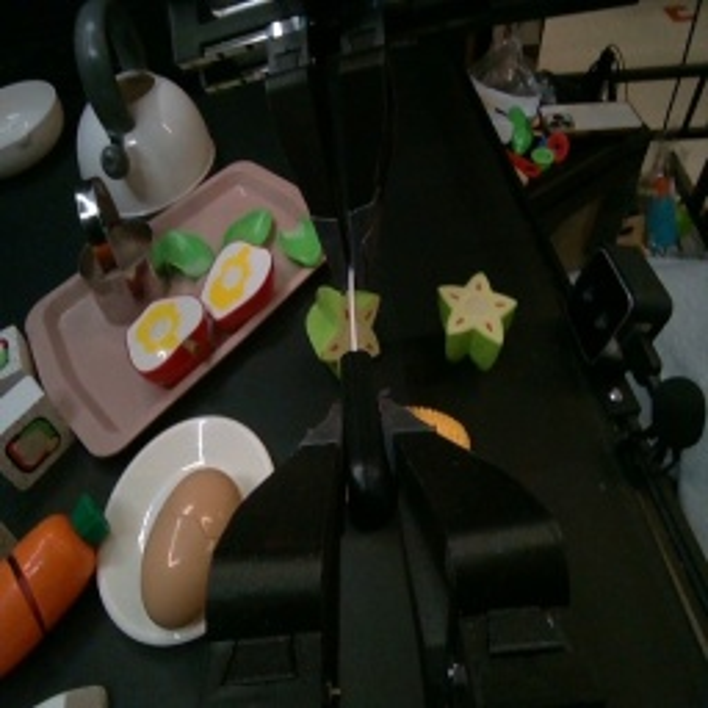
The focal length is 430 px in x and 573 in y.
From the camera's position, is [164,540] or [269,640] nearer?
[269,640]

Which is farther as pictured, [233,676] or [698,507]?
[698,507]

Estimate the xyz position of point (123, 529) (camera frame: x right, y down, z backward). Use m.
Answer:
(-0.124, 0.072, -0.237)

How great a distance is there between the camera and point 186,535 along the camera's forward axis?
0.651 feet

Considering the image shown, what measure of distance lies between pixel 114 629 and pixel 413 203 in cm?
31.8

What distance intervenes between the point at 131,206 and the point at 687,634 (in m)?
0.43

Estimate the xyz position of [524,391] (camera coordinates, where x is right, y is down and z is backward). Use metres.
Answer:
(0.113, 0.016, -0.272)

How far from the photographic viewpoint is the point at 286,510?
8.5cm

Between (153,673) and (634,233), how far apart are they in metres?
1.40

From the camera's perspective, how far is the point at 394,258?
0.35 metres

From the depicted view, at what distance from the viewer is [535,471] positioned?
9.62 inches

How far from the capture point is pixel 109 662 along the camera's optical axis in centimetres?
20.9

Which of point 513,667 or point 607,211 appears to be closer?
point 513,667

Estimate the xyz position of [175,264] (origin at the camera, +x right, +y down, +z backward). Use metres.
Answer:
(-0.137, -0.056, -0.343)

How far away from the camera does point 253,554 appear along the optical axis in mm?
74

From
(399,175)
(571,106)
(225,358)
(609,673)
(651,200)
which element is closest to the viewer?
(609,673)

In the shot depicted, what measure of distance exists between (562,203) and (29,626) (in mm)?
739

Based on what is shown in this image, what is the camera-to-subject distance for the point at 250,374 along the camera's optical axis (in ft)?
0.97

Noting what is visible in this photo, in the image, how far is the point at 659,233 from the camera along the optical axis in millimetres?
1186

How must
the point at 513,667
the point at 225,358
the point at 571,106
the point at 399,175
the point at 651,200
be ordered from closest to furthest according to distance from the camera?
1. the point at 513,667
2. the point at 225,358
3. the point at 399,175
4. the point at 571,106
5. the point at 651,200

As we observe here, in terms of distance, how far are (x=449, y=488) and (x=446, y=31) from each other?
588 millimetres

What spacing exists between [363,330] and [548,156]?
1.788 feet

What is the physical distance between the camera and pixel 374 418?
4.82 inches
